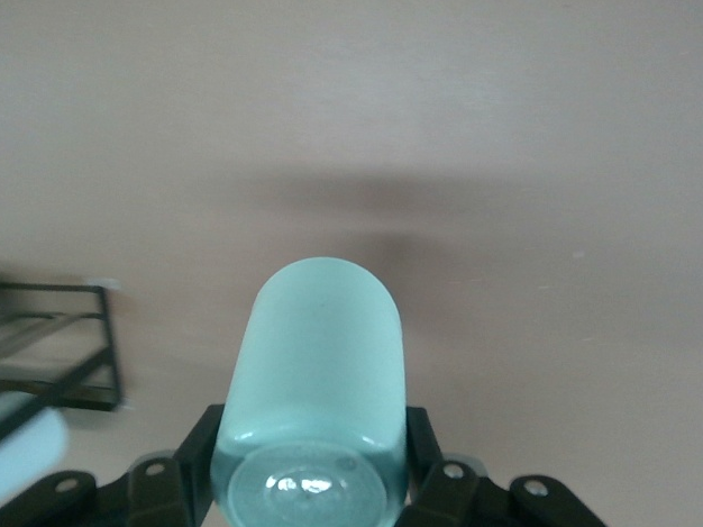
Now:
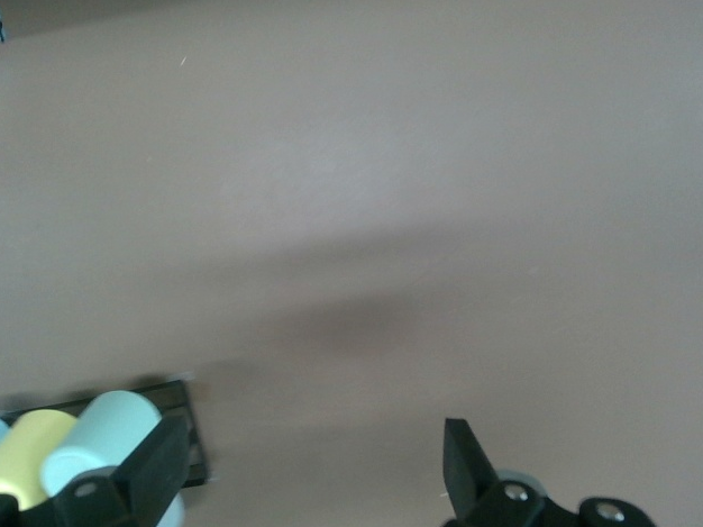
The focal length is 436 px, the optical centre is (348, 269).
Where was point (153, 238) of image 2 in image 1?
[86, 97]
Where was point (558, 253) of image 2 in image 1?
[621, 240]
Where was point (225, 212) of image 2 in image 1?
[183, 81]
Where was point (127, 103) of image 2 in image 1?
out of view
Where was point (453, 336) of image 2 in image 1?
[448, 314]
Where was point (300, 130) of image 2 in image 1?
out of view
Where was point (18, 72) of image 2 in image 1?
out of view
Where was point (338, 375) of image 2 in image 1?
hidden
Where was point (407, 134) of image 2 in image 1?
[455, 18]
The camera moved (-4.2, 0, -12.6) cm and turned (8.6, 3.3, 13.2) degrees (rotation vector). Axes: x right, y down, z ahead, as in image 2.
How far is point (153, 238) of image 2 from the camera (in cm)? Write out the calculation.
Match in image 1: (86, 97)
Lens distortion: small
Without the rotation = (86, 97) rotated by (-8.6, -3.3, -13.2) degrees = (36, 229)
Disparity in x = 36 − 153 = -117 px
Pixels from centre = 36 − 348 = -312 px
Depth = (focal length × move right − pixels from centre × move ahead) ÷ disparity = (436 × (-4.2) − (-312) × (-12.6)) ÷ (-117) = (-1831.2 − 3931.2) ÷ (-117) = -5762.4 ÷ (-117) = 49.3 cm
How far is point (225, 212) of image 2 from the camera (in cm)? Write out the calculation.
Match in image 1: (183, 81)
Lens distortion: small
Without the rotation = (183, 81) rotated by (-8.6, -3.3, -13.2) degrees = (131, 194)
Disparity in x = 131 − 225 = -94 px
Pixels from centre = 131 − 348 = -217 px
Depth = (focal length × move right − pixels from centre × move ahead) ÷ disparity = (436 × (-4.2) − (-217) × (-12.6)) ÷ (-94) = (-1831.2 − 2734.2) ÷ (-94) = -4565.4 ÷ (-94) = 48.6 cm
